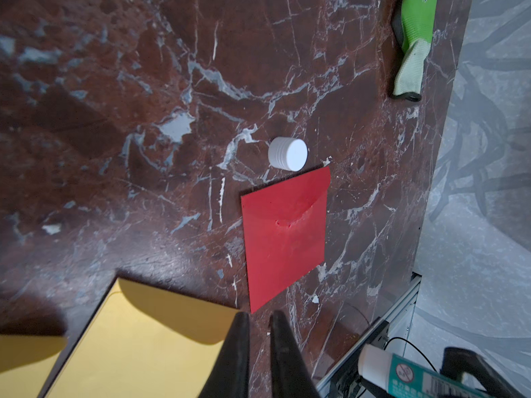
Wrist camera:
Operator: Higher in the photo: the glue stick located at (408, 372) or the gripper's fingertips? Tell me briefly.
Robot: In the photo, the gripper's fingertips appear higher than the glue stick located at (408, 372).
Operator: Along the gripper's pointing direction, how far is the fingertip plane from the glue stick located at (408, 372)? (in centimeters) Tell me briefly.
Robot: Looks like 2.0 cm.
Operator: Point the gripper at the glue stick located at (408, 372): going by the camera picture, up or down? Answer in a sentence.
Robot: That's a move down.
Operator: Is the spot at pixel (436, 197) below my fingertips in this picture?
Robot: No.
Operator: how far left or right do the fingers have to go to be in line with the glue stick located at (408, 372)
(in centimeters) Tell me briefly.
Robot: Just about 9.6 cm right.
